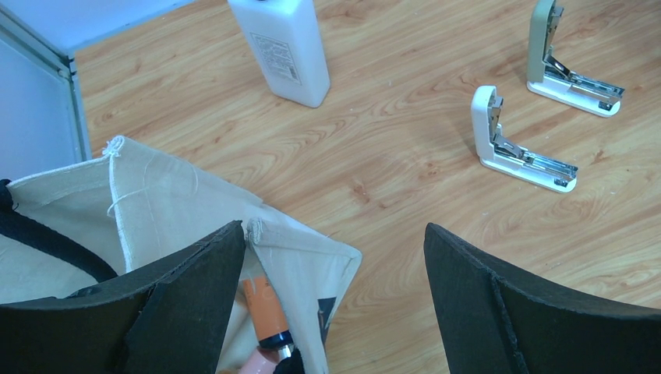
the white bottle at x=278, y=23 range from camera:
12.6in
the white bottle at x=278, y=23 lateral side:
left
